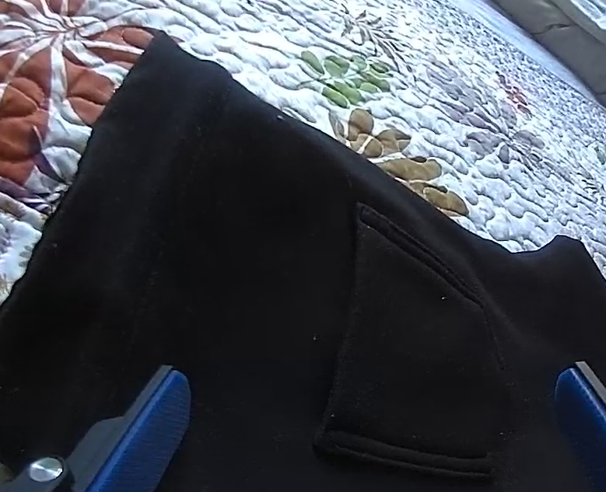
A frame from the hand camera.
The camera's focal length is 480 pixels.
### The surface at (435,273) or the surface at (139,82), farther from camera?
The surface at (435,273).

### The surface at (540,127) or the surface at (190,372), farther from camera?
The surface at (540,127).

### The surface at (569,327) or the surface at (148,67), farther from camera?
The surface at (569,327).

### How far from the camera would you say the surface at (351,214) is (cm)?
Approx. 18.3 centimetres.

### Compute the norm of the vector from the surface at (139,82) to the surface at (351,214). (Unit: cm)
Approx. 9.2 centimetres.

